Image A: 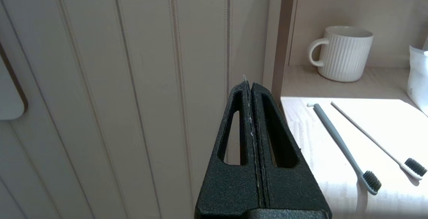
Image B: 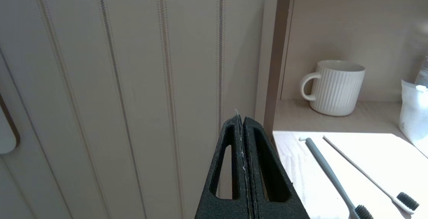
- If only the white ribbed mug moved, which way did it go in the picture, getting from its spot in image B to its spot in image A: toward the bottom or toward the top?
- toward the top
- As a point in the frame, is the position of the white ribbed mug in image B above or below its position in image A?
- below
